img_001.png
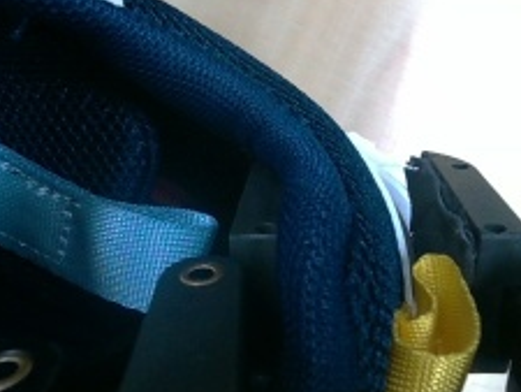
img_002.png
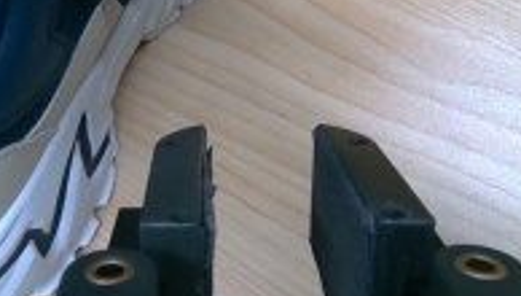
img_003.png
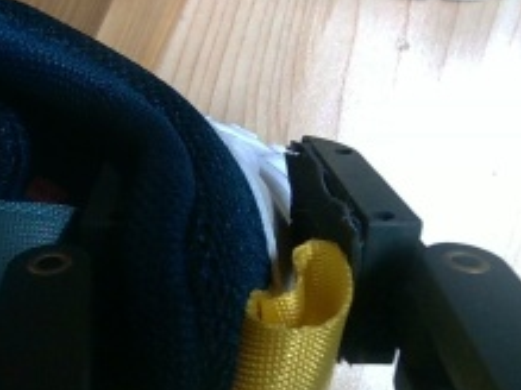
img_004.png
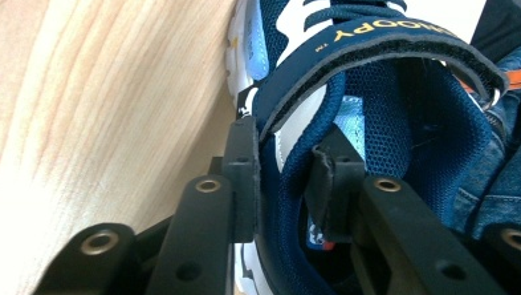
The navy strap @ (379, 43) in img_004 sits 9 cm from the camera.
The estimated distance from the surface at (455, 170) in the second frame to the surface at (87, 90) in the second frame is 11 cm.
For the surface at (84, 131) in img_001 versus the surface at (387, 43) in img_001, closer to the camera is the surface at (84, 131) in img_001.
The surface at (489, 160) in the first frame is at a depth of 18 cm.
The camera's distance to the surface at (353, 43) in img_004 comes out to 9 cm.
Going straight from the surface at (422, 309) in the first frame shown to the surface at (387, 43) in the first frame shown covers 13 cm.
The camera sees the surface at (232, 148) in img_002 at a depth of 19 cm.
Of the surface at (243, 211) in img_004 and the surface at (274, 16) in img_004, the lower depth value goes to the surface at (243, 211) in img_004.
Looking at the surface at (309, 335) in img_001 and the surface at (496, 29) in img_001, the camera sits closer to the surface at (309, 335) in img_001.
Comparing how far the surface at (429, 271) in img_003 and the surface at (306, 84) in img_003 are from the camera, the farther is the surface at (306, 84) in img_003.
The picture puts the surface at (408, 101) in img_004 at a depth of 13 cm.
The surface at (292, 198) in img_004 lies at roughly 10 cm from the camera.
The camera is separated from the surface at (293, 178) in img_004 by 10 cm.
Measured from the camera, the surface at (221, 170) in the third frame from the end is 19 cm away.
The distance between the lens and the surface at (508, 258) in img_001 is 8 cm.
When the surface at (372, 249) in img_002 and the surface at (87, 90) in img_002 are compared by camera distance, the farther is the surface at (87, 90) in img_002.
